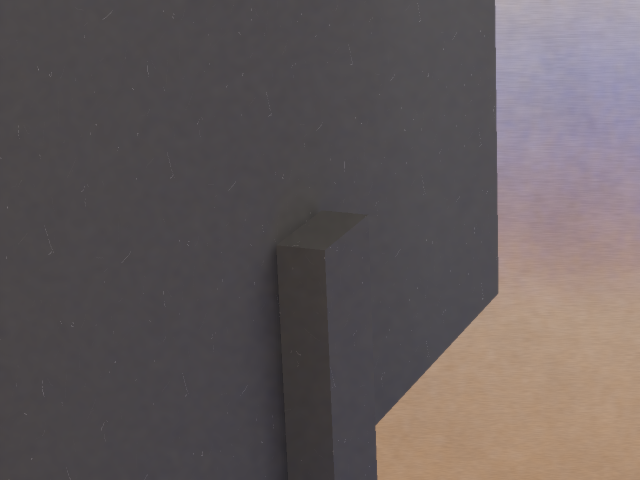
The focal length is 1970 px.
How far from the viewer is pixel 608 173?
159.2cm

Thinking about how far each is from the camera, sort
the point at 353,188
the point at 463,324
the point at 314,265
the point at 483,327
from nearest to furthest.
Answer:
1. the point at 314,265
2. the point at 353,188
3. the point at 463,324
4. the point at 483,327

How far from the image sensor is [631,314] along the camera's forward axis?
1.629 m

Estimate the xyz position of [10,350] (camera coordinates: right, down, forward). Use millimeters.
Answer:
(-114, 41, 724)

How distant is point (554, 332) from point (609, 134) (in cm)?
17.8

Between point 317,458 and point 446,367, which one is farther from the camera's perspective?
point 446,367

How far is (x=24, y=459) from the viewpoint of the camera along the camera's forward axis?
0.740m

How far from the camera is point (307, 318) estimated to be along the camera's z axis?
3.083ft

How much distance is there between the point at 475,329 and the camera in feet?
5.433

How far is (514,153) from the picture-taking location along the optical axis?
1.600m

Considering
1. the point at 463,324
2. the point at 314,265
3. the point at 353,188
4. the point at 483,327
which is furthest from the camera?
the point at 483,327

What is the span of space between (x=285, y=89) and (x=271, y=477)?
18.9 cm

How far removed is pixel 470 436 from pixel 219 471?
2.654 ft

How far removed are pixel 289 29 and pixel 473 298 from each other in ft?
1.126

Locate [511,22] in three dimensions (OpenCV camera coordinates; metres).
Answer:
(0.152, -0.173, 1.565)

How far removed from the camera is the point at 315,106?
966 mm

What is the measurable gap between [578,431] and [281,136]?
80.5 centimetres

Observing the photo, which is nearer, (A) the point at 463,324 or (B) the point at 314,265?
(B) the point at 314,265

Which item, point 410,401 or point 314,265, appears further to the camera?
point 410,401

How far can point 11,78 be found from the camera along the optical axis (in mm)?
707

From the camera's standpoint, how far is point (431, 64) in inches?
43.85

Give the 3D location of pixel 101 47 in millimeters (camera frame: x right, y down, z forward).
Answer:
(-85, -75, 765)

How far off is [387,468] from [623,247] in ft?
0.946
